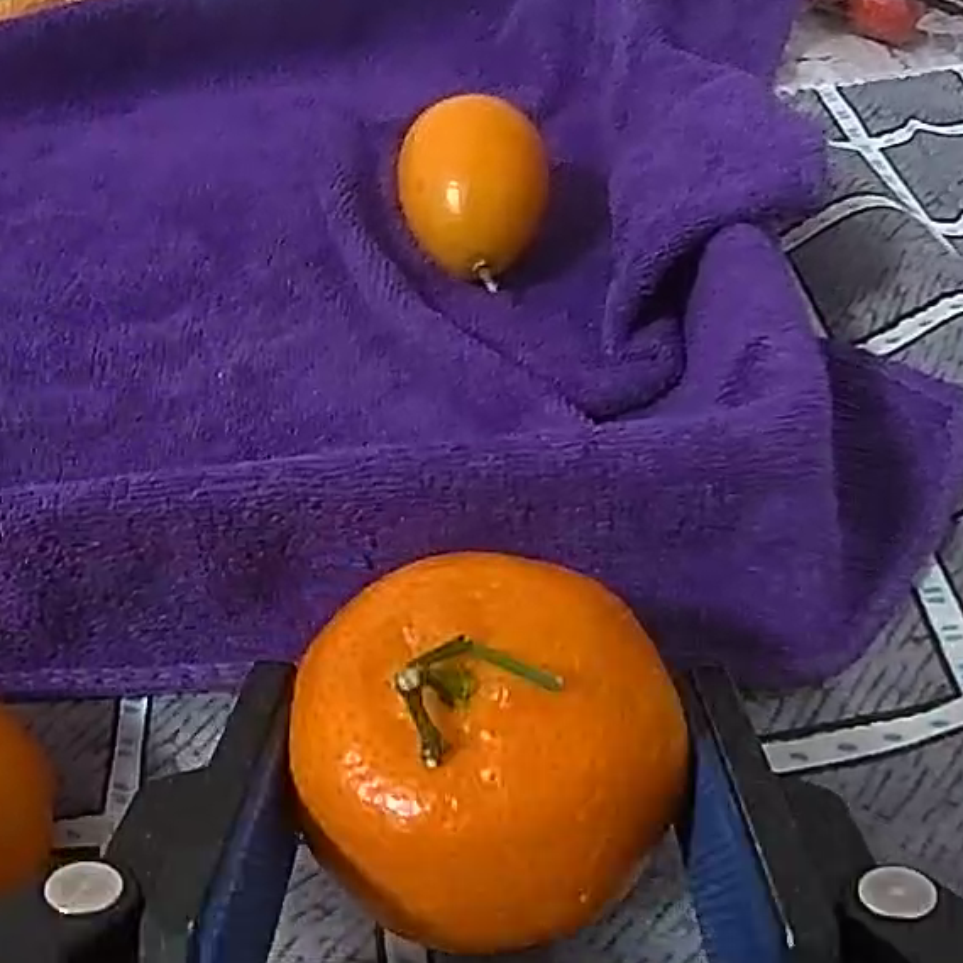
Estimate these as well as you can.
If a horizontal line swept down the image from its top edge, which would it touch first, the large mandarin at (484, 747) or the orange kumquat? -> The orange kumquat.
If a scanner read this picture from top to bottom, which of the orange kumquat or the large mandarin at (484, 747) would get scanned first? -> The orange kumquat.
Suppose someone stood far beyond both objects, looking straight back toward the camera. Which would be farther from them, the orange kumquat or the large mandarin at (484, 747)? -> The large mandarin.
Were the two exactly the same model, which would appear bigger in this gripper's view, the orange kumquat or the large mandarin at (484, 747)? -> The large mandarin.
